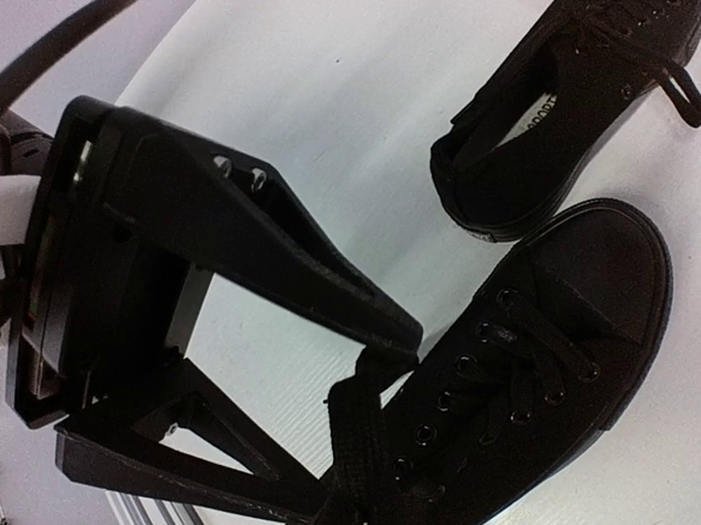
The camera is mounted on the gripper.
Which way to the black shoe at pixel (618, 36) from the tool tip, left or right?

right

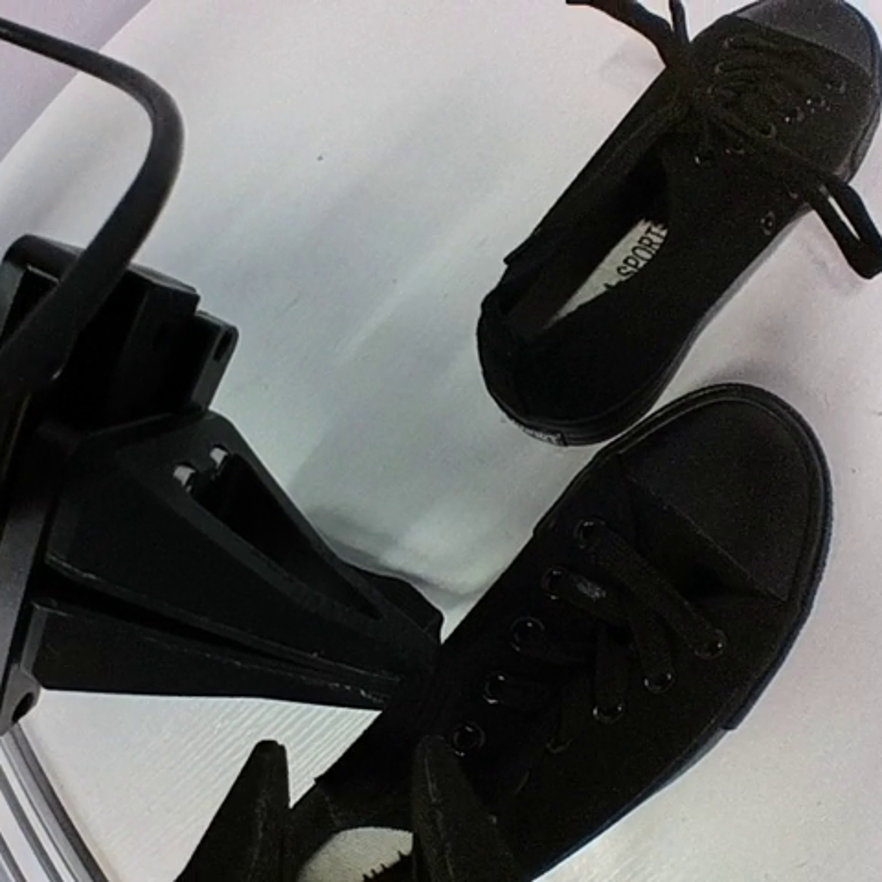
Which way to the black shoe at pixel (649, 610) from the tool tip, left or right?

right

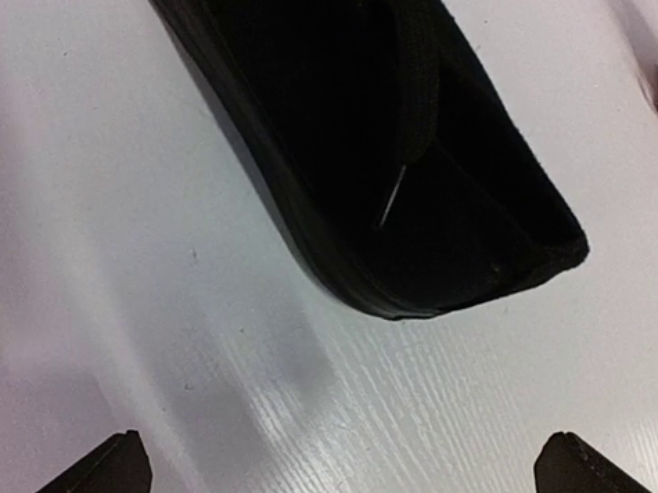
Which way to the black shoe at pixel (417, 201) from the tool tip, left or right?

right

